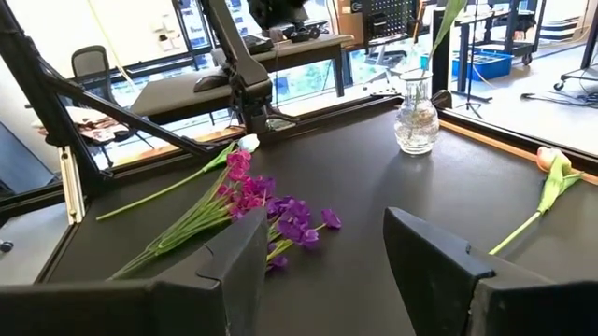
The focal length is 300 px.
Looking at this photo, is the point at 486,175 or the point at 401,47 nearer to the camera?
the point at 486,175

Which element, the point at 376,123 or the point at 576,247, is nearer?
the point at 576,247

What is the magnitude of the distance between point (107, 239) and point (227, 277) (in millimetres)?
496

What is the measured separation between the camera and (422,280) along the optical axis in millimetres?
79

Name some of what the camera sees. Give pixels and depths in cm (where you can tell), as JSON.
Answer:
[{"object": "clear vase", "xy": [417, 119]}, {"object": "tabletop", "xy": [392, 196], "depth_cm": 43.6}]

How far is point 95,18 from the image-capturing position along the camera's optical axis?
2399mm

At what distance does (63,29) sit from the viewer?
7.708 feet

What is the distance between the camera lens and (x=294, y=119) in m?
0.728

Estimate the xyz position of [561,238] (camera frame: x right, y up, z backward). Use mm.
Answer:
(276, -76, -322)

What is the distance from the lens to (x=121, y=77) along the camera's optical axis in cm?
262.0

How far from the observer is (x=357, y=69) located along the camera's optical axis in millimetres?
3515

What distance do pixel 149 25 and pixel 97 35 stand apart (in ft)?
1.333

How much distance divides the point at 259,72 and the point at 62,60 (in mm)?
2680

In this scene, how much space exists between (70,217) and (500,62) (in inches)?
157.30

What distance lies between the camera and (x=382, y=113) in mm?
741

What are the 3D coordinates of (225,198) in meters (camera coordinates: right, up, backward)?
(-0.116, -0.044, -0.445)

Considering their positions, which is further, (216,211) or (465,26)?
(465,26)

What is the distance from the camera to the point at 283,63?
1.009m
